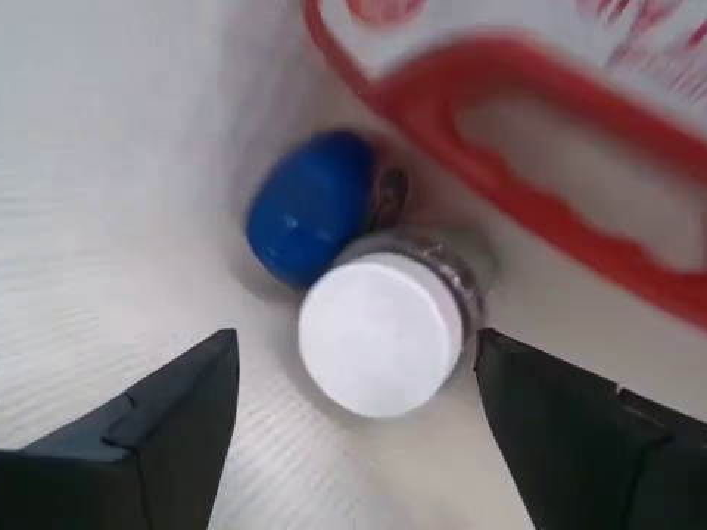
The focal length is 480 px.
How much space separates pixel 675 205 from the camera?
16.7 cm

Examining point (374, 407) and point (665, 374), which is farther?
point (665, 374)

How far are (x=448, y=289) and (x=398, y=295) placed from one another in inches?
0.61

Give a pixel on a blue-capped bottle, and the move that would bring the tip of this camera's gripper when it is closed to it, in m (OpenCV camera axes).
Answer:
(311, 206), offset (-0.018, -0.041, 0.069)

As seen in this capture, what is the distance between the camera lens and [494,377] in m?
0.10

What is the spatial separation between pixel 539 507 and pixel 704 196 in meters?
0.13

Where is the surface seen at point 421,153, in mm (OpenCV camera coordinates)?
(29, -48, 209)

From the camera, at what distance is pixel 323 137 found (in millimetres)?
191

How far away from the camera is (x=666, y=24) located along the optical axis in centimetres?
14.1

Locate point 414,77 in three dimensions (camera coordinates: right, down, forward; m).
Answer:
(0.021, -0.066, 0.171)

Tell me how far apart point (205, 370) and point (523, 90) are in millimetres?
142

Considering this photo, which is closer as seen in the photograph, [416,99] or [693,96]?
[693,96]

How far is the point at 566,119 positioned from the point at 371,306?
0.309 ft

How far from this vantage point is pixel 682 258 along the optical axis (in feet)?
0.55

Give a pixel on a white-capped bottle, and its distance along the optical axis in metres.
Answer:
(377, 337), 0.153 metres

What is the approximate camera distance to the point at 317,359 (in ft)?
0.53

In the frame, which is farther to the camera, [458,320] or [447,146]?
[447,146]

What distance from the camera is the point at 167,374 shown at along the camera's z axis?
79mm

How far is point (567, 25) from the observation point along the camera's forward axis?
5.90 inches
